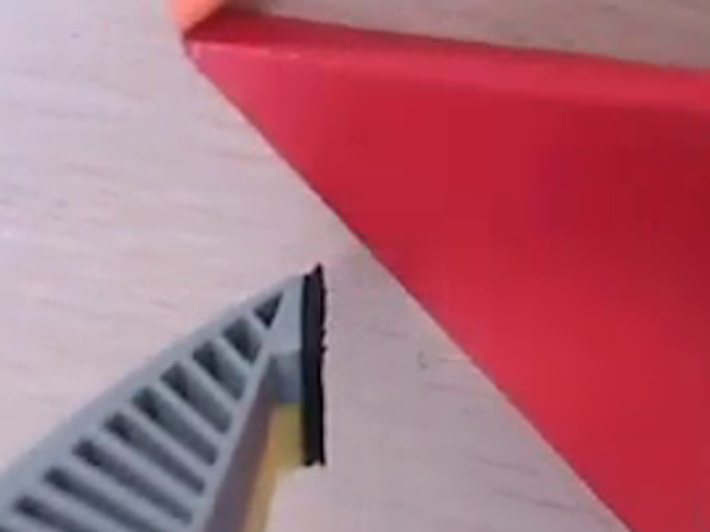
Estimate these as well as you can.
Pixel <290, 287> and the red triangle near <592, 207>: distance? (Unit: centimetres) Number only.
3.1
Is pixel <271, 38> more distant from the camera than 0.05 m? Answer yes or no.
yes
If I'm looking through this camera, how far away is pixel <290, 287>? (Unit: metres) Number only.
0.120
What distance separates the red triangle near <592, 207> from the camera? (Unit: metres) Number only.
0.119
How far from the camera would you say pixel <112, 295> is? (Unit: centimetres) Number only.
13.7
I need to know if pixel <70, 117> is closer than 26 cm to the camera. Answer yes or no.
yes
